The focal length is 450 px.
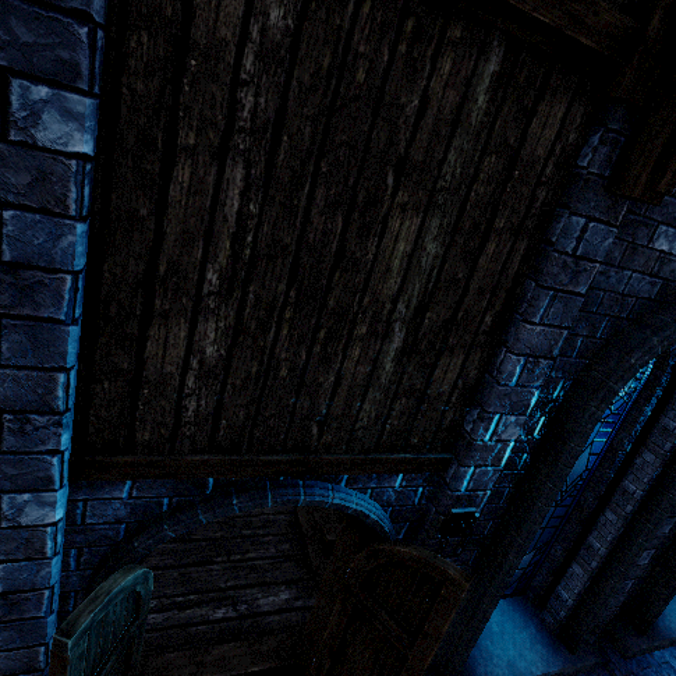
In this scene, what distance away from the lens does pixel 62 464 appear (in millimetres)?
2374

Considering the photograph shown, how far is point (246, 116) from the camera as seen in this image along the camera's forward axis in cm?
200

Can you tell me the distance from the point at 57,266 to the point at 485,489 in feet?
10.8

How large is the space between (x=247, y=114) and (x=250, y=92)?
9cm

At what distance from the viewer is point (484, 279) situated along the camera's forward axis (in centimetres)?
283

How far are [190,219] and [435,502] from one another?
2.83 meters

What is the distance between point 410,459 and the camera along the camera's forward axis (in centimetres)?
333

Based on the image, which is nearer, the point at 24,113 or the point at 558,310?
the point at 24,113

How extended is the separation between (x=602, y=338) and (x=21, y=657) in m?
4.42

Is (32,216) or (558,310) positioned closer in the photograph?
(32,216)

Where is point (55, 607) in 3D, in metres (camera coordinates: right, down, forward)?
(-1.70, 1.61, 2.82)

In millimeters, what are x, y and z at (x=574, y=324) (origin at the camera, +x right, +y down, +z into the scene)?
(1720, -107, 3180)

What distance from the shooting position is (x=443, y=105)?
2.24m

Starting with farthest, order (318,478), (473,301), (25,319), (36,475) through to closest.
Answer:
(318,478), (473,301), (36,475), (25,319)

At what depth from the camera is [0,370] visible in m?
2.05

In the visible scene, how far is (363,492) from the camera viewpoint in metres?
3.42

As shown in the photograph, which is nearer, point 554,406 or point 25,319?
point 25,319

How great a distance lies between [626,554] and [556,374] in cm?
272

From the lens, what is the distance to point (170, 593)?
17.3 feet

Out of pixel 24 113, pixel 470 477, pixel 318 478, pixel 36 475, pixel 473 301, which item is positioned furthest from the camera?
pixel 470 477

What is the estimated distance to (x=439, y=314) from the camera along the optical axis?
9.35 ft

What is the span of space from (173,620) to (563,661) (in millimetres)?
4322

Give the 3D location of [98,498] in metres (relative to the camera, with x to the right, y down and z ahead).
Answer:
(-1.41, 0.94, 2.72)
